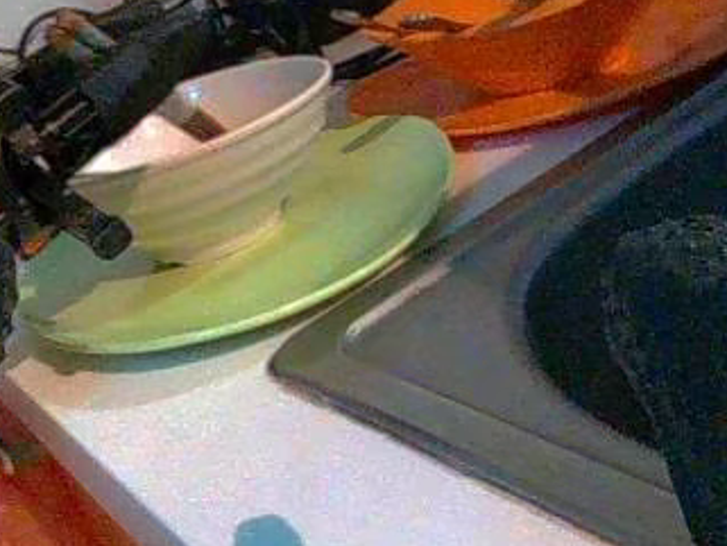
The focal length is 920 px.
In terms of distance from the camera, does the spot at x=358, y=236 exceed the spot at x=139, y=479? Reply YES or NO.
Answer:
YES
the spot at x=442, y=508 or the spot at x=252, y=395 nearer to camera
Answer:
The spot at x=442, y=508
Could you check which is nearer to the camera, the spot at x=381, y=75 or the spot at x=528, y=501?
Answer:
The spot at x=528, y=501
Tell me if the spot at x=306, y=522 is nearer to the camera than 20 cm. Reply YES or NO.
Answer:
NO
Estimate, in the real 3D scene, the distance from the spot at x=306, y=522 to the spot at x=252, y=395. Use centimeters.
Answer:
7.5 cm
